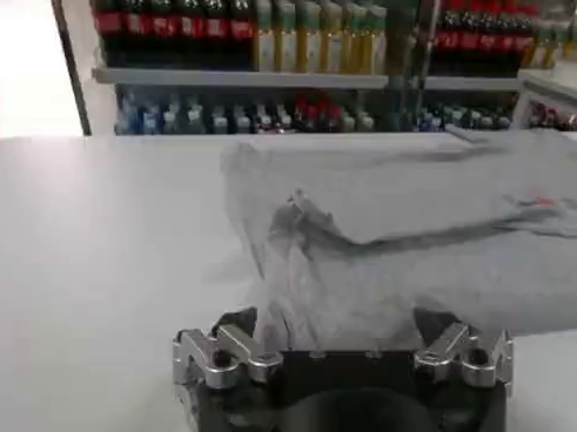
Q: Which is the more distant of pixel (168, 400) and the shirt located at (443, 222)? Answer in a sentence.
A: Out of pixel (168, 400) and the shirt located at (443, 222), the one further from the camera is the shirt located at (443, 222).
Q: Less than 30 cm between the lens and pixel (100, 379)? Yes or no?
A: Yes.
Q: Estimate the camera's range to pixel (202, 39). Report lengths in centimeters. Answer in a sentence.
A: Seen from the camera, pixel (202, 39) lies at a depth of 114.0 cm.
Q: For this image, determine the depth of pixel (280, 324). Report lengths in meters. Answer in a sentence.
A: The depth of pixel (280, 324) is 0.221 m.
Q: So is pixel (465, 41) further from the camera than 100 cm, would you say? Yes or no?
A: Yes.
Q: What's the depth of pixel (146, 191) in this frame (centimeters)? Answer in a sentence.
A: Pixel (146, 191) is at a depth of 37.5 cm.
